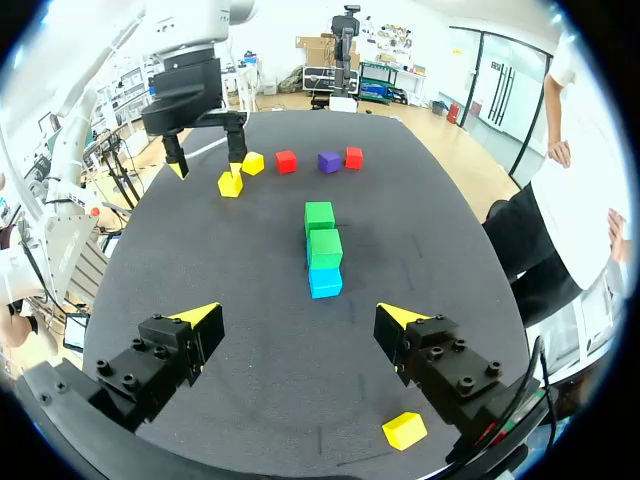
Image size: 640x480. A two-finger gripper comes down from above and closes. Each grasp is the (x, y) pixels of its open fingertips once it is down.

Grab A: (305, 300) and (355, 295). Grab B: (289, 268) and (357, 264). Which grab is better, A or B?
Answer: B

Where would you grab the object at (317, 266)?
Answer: [[300, 268], [347, 263]]

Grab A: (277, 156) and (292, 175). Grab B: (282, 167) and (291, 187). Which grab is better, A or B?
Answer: A

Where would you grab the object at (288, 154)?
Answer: [[271, 167], [299, 162]]

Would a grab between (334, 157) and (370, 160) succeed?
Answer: Yes

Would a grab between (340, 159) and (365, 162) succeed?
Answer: Yes

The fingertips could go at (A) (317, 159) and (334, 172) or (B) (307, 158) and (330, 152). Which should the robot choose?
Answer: A

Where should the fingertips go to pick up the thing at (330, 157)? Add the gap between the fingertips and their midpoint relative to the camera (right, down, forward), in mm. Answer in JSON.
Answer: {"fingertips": [[314, 156], [341, 175]], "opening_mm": 78, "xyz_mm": [37, -127, 379]}

